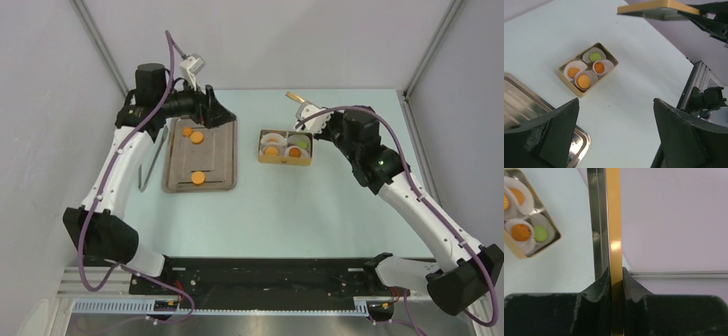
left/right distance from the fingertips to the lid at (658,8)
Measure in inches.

right: 3 in

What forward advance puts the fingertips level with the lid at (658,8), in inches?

~6 in

